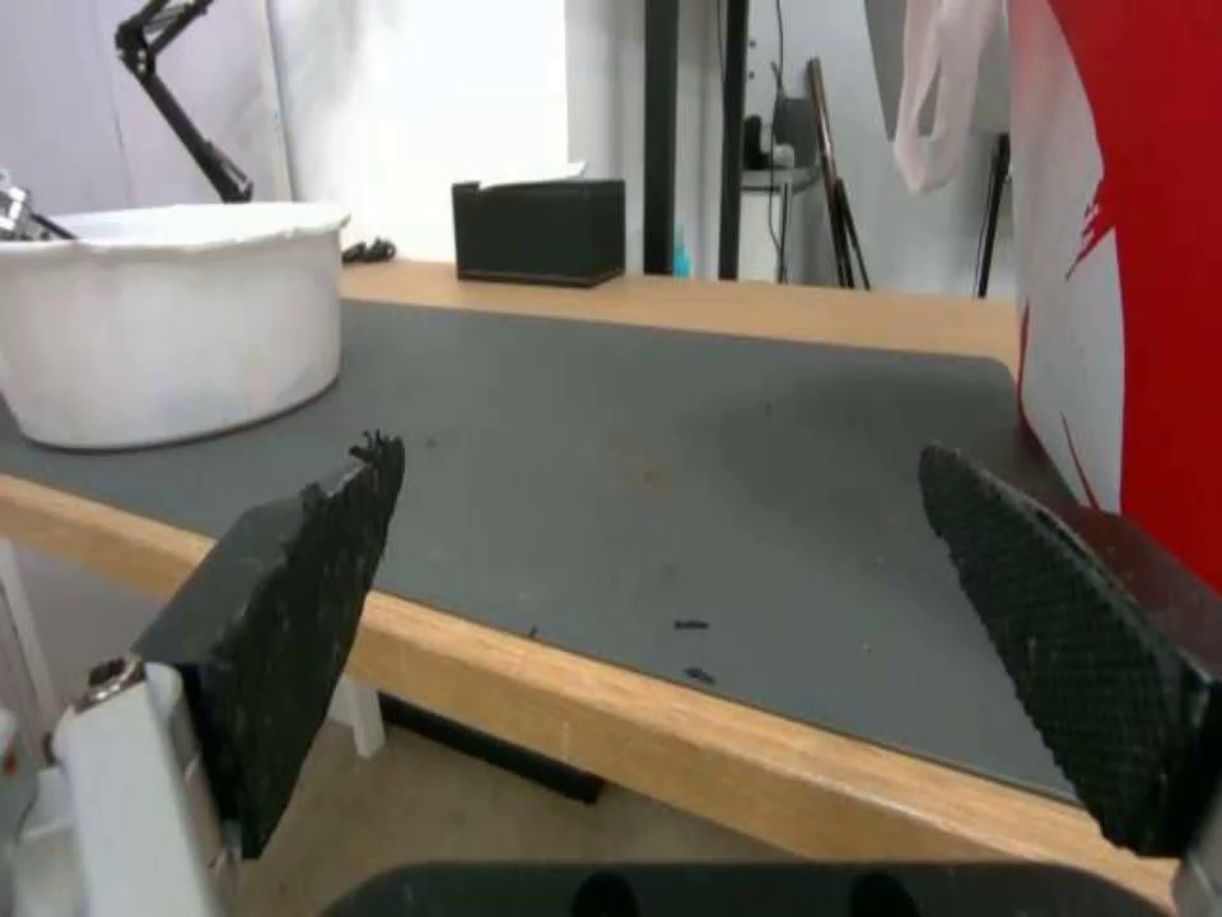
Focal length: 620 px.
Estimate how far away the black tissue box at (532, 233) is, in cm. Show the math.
Actual size ~ 22.6 cm
Opposite edges: (454, 235), (623, 232)
Size in the image = sqrt((623 - 454)**2 + (235 - 232)**2) = 169 px
Depth = focal length * actual size / size in the image = 620 * 22.6 / 169 = 82.9 cm
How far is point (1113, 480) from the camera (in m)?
0.253
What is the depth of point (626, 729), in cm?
21.9
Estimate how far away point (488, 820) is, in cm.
121.3
